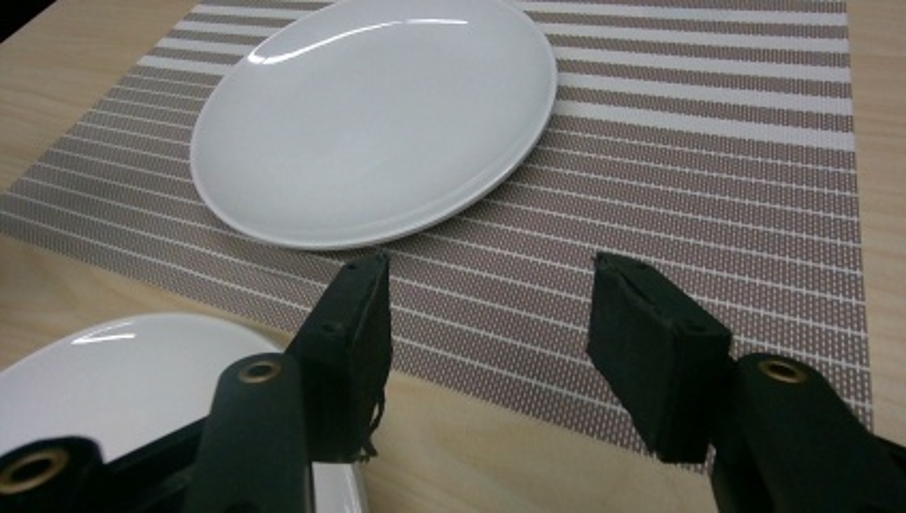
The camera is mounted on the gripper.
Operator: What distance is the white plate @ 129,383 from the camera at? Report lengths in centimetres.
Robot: 19.0
